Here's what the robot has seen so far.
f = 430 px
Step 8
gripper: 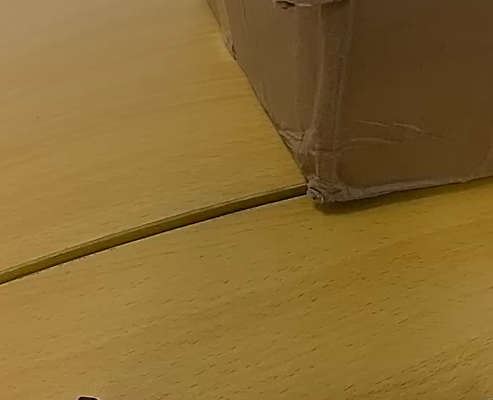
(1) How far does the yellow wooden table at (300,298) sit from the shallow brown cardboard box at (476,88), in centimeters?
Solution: About 9.2 cm apart.
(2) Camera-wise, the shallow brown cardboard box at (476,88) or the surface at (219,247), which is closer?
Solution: The shallow brown cardboard box at (476,88), by the look of it.
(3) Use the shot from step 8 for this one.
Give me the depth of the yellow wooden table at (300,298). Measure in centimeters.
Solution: That's 13.5 cm.
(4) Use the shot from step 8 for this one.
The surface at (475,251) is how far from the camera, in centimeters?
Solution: About 14.4 cm from the camera.
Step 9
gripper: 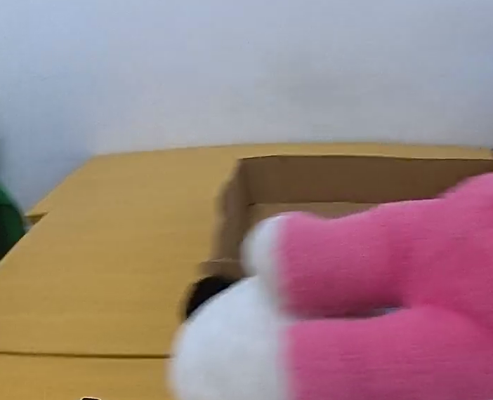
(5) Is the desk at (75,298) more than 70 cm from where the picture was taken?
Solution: nope
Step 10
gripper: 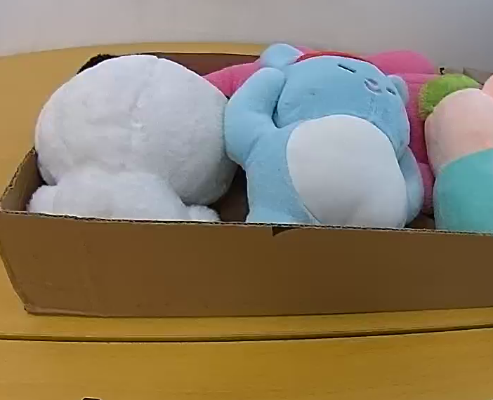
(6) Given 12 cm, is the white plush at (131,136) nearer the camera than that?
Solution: nope
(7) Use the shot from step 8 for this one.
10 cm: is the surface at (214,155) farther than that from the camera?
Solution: yep
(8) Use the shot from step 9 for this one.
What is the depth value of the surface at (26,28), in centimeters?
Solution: Around 97.0 cm.
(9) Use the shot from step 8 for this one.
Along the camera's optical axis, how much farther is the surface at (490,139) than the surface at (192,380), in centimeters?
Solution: It's 3.0 cm farther away.
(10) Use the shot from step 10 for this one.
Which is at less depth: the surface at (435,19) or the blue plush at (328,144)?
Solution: The blue plush at (328,144) is closest.
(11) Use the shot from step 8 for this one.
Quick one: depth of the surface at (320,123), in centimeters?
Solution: About 13.3 cm from the camera.
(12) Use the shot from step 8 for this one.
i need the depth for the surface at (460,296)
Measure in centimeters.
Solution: The depth is 13.1 cm.
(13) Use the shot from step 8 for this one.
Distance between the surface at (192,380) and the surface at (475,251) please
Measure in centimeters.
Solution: Straight line: 10.9 cm.
